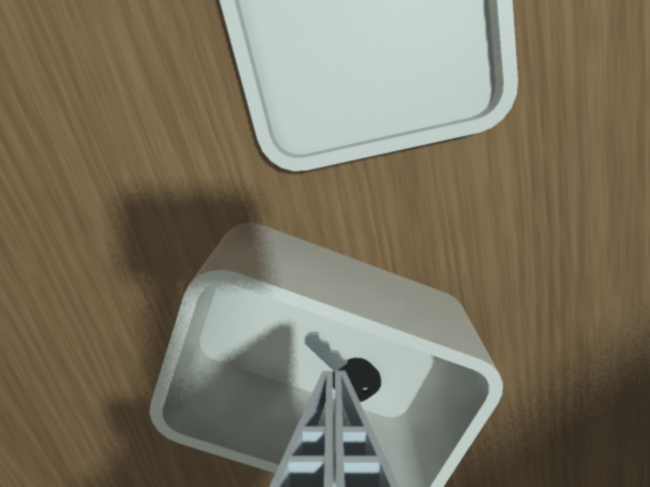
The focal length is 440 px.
Tell which is farther away: the tray at (370, 73) or the bin at (277, 372).
The bin.
I'm wondering how far the tray at (370, 73) is from the key at (353, 367). In centimeters, please.
14.2 centimetres.
What distance is the point at (150, 378) from the camera at (centimeters)?
24.2 centimetres.
